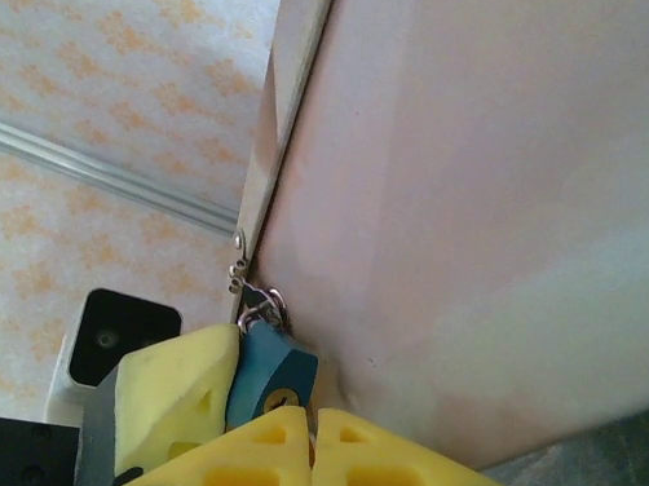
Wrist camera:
Question: What's the camera depth reading for the spot at pixel <126, 30>?
Answer: 53.7 cm.

Question: distance from camera to the spot at pixel <127, 314>?
Answer: 20.6 cm.

Question: How far does the spot at pixel <162, 456> lie from the point of view of this shot?
Answer: 11.2 cm.

Question: Of the spot at pixel <238, 344> and the spot at pixel <12, 449>, is the latter farther from the camera?
Answer: Yes.

Question: Could you estimate how far the padlock at <272, 376> is from the camera?
Answer: 10.9 cm.

Question: Along the viewing direction, how far away is the spot at pixel <80, 252>?
Answer: 73.7 cm.

Question: camera to the spot at pixel <203, 147> distance pls
Answer: 68.2 cm.

